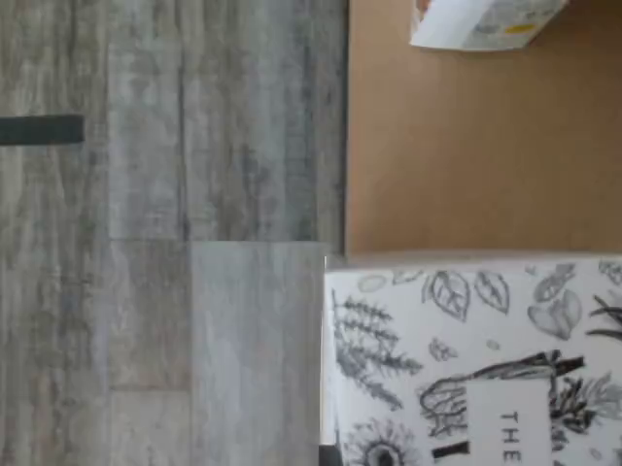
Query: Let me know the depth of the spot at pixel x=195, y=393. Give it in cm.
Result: Around 38.2 centimeters.
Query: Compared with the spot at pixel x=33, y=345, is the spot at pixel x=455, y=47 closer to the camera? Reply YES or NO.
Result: YES.
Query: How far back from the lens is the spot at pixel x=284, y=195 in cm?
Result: Around 38.1 centimeters.
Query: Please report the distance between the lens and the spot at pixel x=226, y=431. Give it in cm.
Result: Around 38.2 centimeters.
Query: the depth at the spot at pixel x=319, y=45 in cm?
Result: Around 38.0 centimeters.
